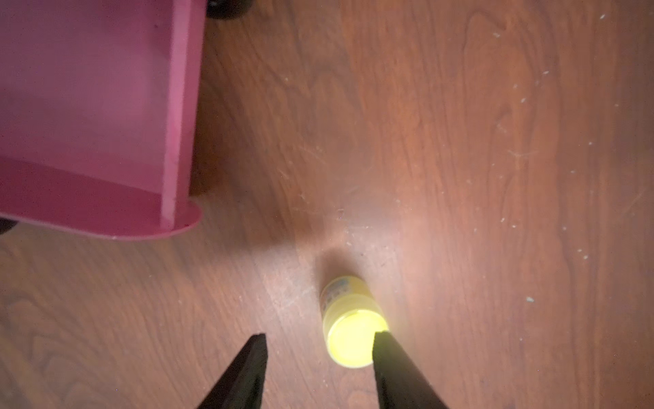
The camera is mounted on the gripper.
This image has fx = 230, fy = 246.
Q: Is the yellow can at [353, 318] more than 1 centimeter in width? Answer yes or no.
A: yes
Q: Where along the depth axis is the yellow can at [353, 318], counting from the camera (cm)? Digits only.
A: 11.5
